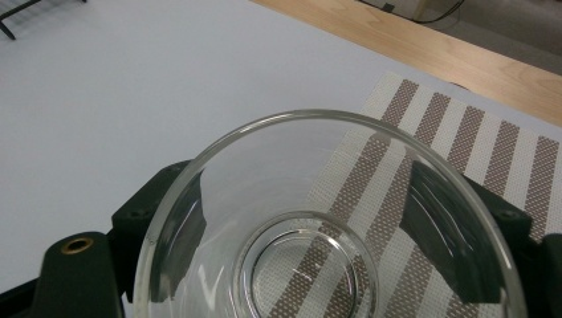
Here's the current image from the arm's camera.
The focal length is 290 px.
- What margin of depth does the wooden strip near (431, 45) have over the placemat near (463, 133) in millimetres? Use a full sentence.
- The wooden strip near (431, 45) sits deeper in the scene than the placemat near (463, 133), by 74 mm.
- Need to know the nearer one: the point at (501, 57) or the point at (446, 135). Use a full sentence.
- In the comparison between the point at (501, 57) and the point at (446, 135), the closer to the camera is the point at (446, 135).
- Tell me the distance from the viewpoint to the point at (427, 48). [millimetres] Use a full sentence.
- The distance from the camera to the point at (427, 48) is 253 mm.
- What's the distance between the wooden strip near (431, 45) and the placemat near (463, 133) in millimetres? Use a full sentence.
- The segment joining the wooden strip near (431, 45) and the placemat near (463, 133) has a length of 114 mm.
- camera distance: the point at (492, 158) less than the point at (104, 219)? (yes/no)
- no
